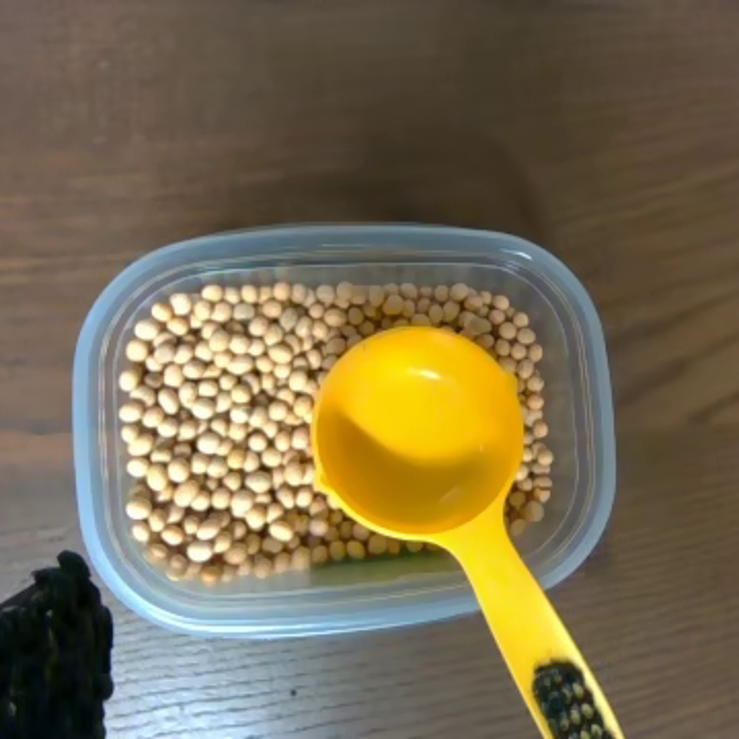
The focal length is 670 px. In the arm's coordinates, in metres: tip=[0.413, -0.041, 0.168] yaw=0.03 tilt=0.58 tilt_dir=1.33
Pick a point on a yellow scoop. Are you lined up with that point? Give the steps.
Yellow scoop: pixel (417, 407)
Where the gripper would land: (346, 518)
Error right in the picture: about 0.020 m
Error up in the picture: about 0.036 m
Picture right, in the arm's axes = (cos(yaw), sin(yaw)) = (cos(0.03), sin(0.03)) = (1.000, 0.030)
Picture up, in the arm's axes = (-sin(yaw), cos(yaw)) = (-0.030, 1.000)
Move = error right * picture right + error up * picture up = 0.020 * (1.000, 0.030) + 0.036 * (-0.030, 1.000) = (0.019, 0.037) m
New position = tip + move = (0.413, -0.041) + (0.019, 0.037) = (0.432, -0.004) m
Distance to move = sqrt(0.019^2 + 0.037^2) = 0.042 m
Lined up (within 0.02 m)? 0.042 >= 0.02, so no
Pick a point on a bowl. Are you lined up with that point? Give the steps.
Bowl: pixel (372, 594)
Where the gripper would land: (346, 518)
Error right in the picture: about 0.006 m
Error up in the picture: about -0.020 m
Picture right, in the arm's axes = (cos(yaw), sin(yaw)) = (cos(0.03), sin(0.03)) = (1.000, 0.030)
Picture up, in the arm's axes = (-sin(yaw), cos(yaw)) = (-0.030, 1.000)
Move = error right * picture right + error up * picture up = 0.006 * (1.000, 0.030) + (-0.020) * (-0.030, 1.000) = (0.007, -0.020) m
New position = tip + move = (0.413, -0.041) + (0.007, -0.020) = (0.420, -0.061) m
Distance to move = sqrt(0.007^2 + (-0.020)^2) = 0.021 m
Lined up (within 0.02 m)? 0.021 >= 0.02, so no
